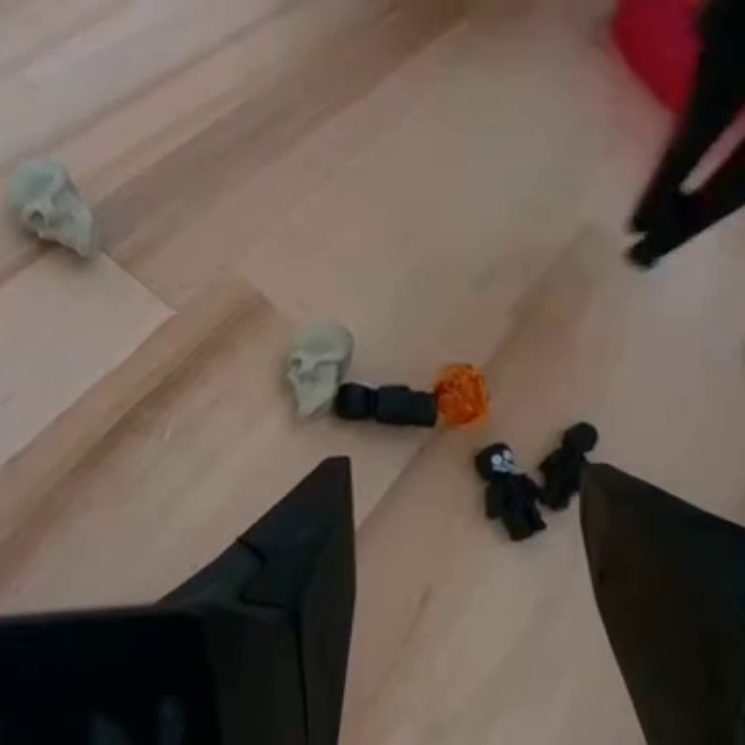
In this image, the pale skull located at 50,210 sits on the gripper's left.
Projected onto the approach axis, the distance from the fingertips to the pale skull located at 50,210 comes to 11 cm.
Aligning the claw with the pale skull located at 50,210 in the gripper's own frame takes 13 cm left and 3 cm up.
